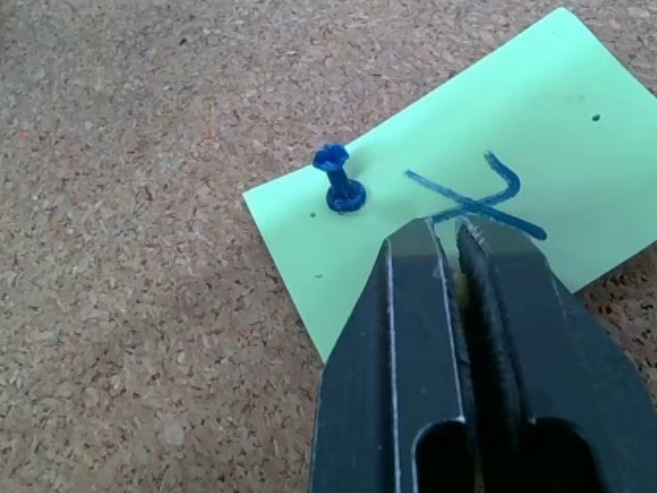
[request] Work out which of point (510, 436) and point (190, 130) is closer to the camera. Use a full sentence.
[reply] Of the two, point (510, 436) and point (190, 130), the one nearest the camera is point (510, 436).
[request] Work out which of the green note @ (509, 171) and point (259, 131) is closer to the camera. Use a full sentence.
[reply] Of the two, the green note @ (509, 171) and point (259, 131), the one nearest the camera is the green note @ (509, 171).
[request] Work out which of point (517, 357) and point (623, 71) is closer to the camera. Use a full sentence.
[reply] Of the two, point (517, 357) and point (623, 71), the one nearest the camera is point (517, 357).
